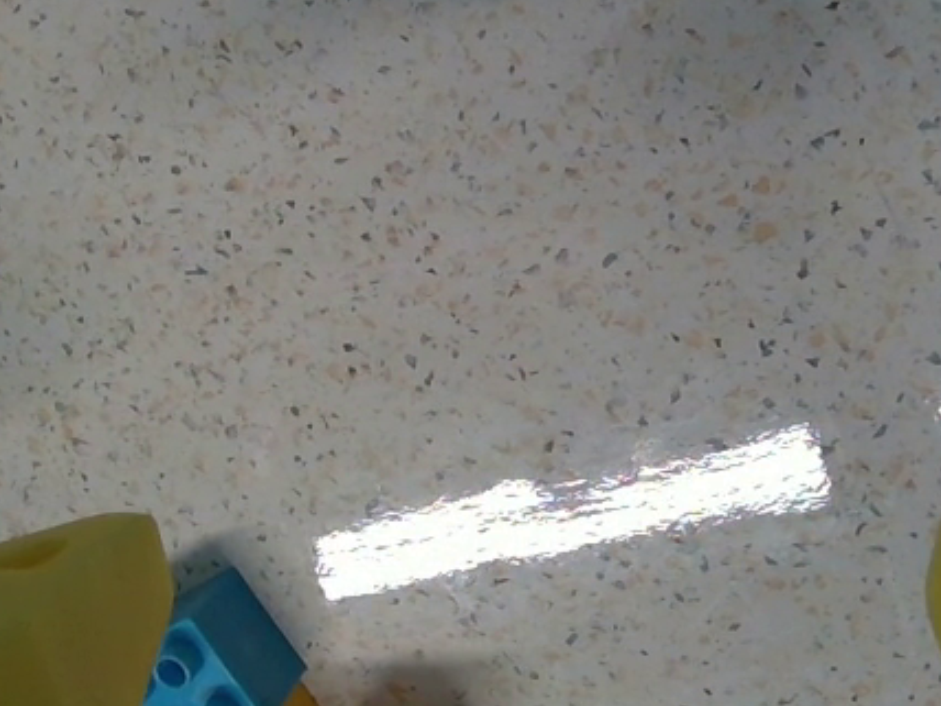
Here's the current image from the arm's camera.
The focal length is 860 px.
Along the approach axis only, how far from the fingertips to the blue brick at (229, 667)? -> Roughly 6.0 centimetres.
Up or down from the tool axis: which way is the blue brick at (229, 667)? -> Down.
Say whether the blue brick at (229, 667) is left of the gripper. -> Yep.
